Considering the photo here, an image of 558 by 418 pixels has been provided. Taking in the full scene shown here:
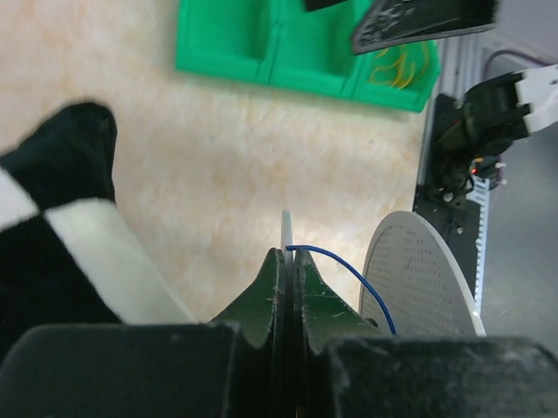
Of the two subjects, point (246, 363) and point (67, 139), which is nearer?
point (246, 363)

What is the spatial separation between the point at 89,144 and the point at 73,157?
0.035 m

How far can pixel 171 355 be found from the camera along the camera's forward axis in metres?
0.033

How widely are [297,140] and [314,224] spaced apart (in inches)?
4.84

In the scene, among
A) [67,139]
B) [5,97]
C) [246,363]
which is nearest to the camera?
[246,363]

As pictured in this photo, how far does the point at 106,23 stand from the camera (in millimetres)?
506

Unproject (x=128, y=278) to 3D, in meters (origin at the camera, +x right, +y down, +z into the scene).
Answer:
(-0.115, 0.054, 0.294)

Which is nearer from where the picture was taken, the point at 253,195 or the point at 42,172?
the point at 42,172

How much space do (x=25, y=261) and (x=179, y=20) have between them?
13.03 inches

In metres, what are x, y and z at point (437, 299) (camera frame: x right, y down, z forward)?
(0.065, 0.037, 0.153)

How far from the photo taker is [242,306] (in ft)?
0.296

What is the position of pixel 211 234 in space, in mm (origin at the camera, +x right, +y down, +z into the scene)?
(-82, 32, 466)

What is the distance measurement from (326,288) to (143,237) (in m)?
0.381

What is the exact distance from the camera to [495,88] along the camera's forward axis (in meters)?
0.474

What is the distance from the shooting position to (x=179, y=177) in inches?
18.67

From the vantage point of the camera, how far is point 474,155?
537 mm

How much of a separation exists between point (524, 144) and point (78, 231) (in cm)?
70.1

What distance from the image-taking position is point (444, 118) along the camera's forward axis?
2.002ft

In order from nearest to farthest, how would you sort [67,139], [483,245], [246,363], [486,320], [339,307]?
[246,363]
[339,307]
[67,139]
[486,320]
[483,245]

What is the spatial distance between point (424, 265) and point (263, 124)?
0.397 meters

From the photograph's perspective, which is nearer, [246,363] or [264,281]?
[246,363]

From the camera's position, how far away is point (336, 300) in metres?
0.093

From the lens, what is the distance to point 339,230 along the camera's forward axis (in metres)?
0.514
